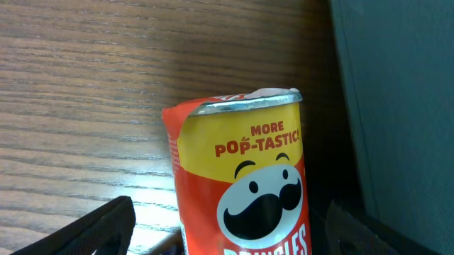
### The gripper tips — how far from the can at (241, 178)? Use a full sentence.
Measured from the fingertips, the can at (241, 178) is 17 millimeters away.

